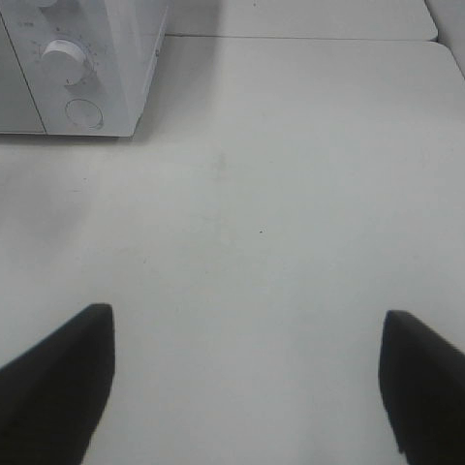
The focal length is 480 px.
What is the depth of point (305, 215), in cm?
46.4
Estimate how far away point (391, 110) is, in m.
0.569
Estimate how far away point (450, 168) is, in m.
0.507
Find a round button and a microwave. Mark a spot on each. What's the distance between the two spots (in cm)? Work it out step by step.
Round button: at (65, 63), depth ≈ 43.0 cm
Microwave: at (33, 67), depth ≈ 45.1 cm
Difference in the image plane ≈ 3.7 cm
Depth difference = 45.1 − 43.0 = 2.1 cm
Distance = √(difference in the image plane² + depth difference²) = √(3.7² + 2.1²) = 4.3 cm
